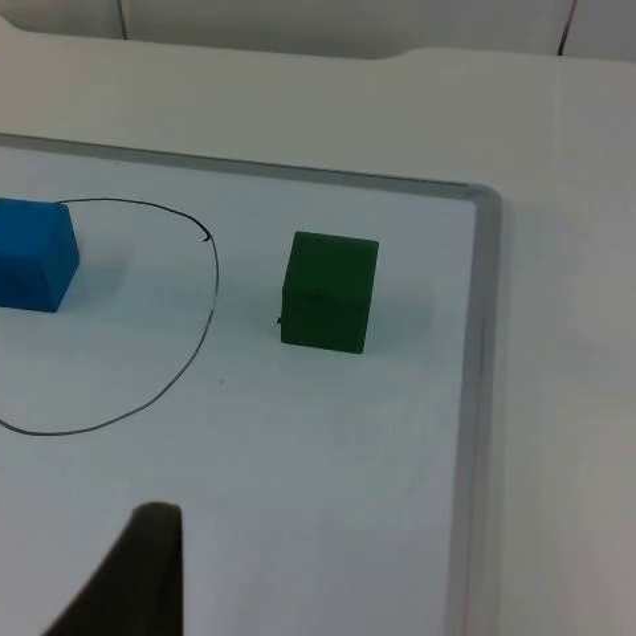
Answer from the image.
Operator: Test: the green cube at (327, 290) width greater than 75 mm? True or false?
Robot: false
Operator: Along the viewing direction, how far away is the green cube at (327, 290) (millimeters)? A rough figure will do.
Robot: ~445 mm
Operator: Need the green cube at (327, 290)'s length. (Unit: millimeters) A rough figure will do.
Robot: ~66 mm
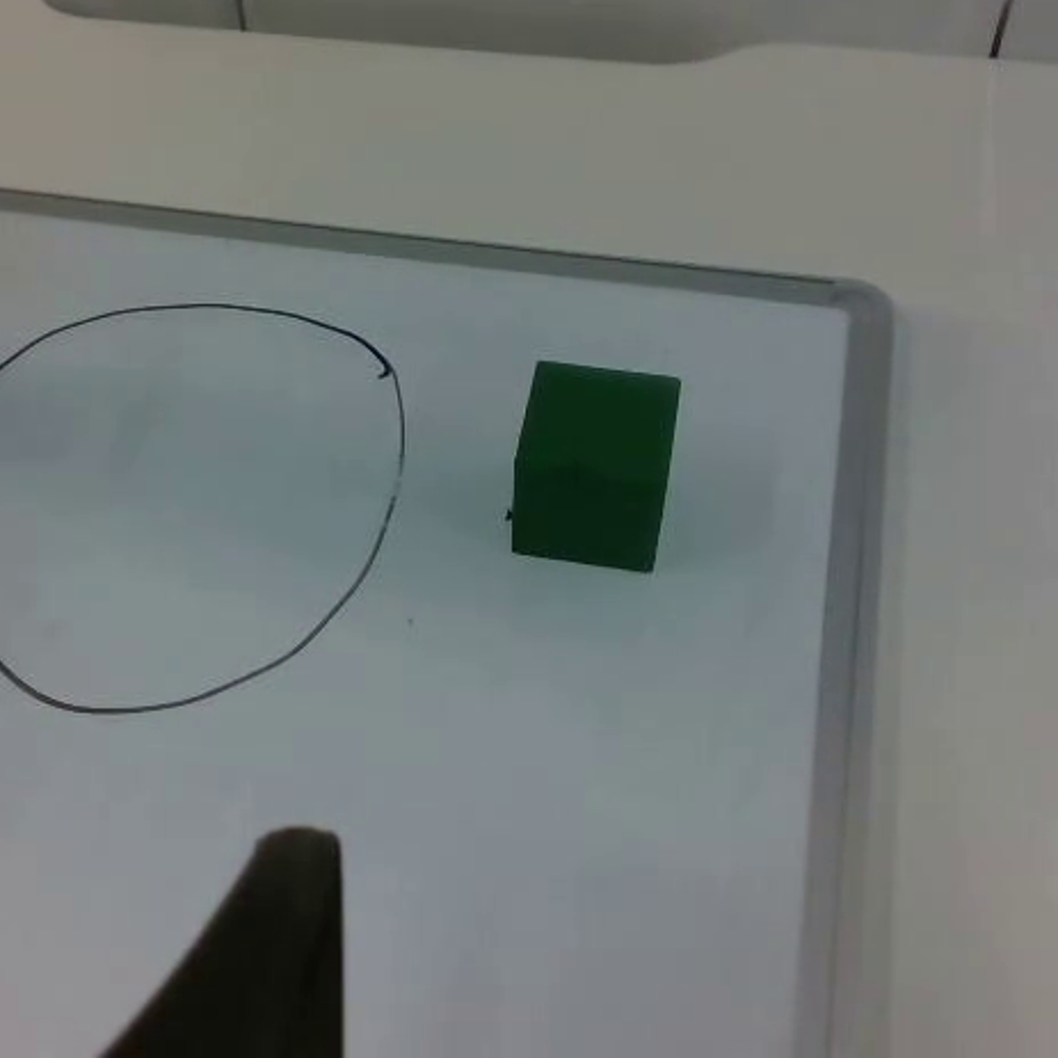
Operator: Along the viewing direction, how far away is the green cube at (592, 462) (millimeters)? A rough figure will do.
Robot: ~445 mm
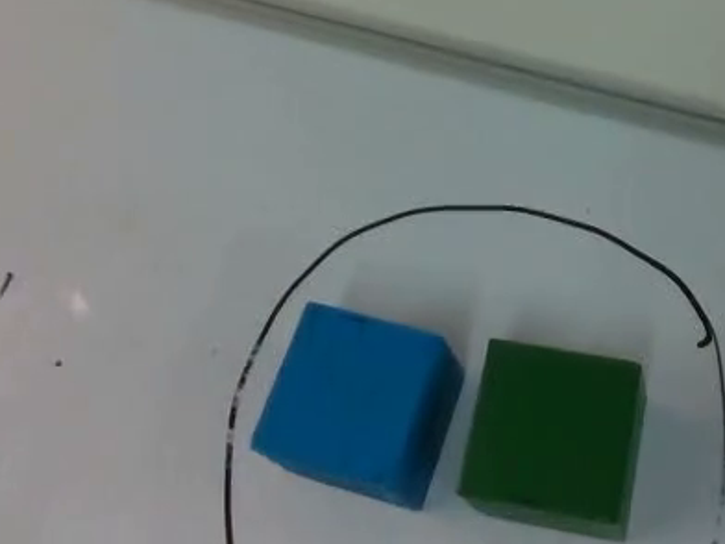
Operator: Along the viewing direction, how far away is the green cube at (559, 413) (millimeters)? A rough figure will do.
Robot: ~346 mm
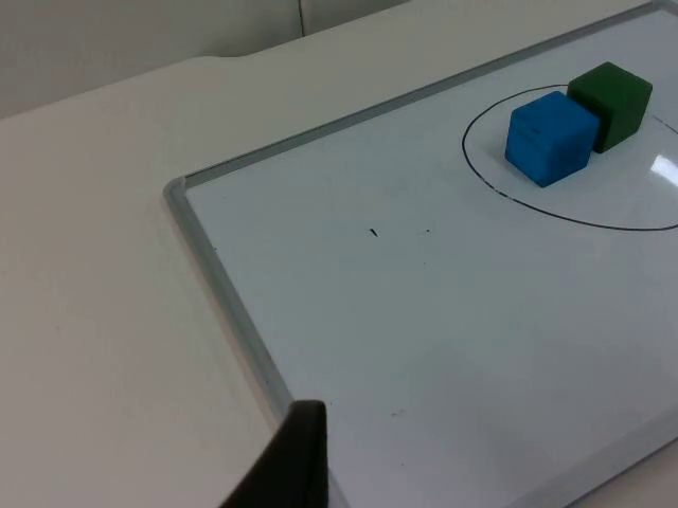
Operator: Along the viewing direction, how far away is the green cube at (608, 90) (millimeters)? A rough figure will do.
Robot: ~543 mm
